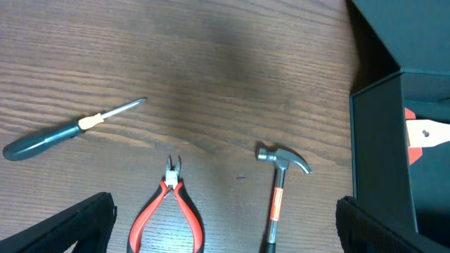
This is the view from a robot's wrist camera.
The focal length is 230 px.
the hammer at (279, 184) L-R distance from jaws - Right 6.1 centimeters.
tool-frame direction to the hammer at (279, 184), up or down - Down.
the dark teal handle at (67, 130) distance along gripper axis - 14.5 centimeters.
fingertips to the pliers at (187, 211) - Left 4.1 centimeters, down 11.6 centimeters, forward 10.7 centimeters.
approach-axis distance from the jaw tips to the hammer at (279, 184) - 13.4 centimeters.
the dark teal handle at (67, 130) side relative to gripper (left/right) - Left.
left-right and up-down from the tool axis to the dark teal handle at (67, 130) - Left 17.1 centimeters, down 3.8 centimeters.
